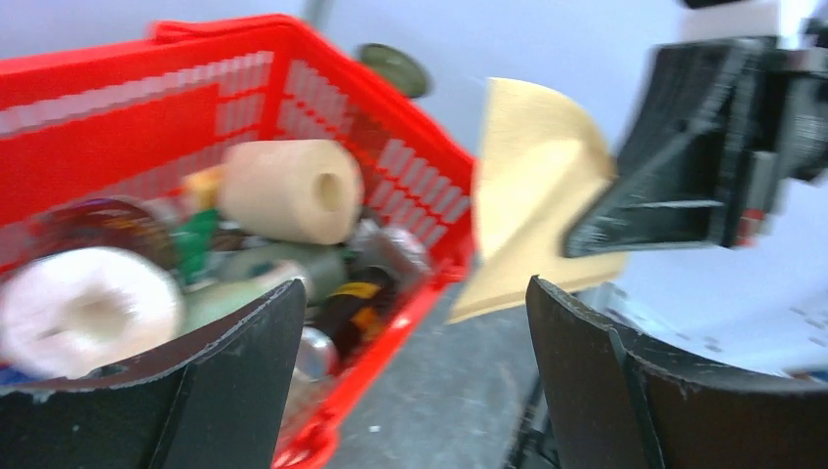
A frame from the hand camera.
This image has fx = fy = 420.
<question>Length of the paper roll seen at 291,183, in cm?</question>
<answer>15.0</answer>
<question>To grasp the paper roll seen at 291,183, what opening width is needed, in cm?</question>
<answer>10.5</answer>
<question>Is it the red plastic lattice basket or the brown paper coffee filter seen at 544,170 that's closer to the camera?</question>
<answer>brown paper coffee filter</answer>
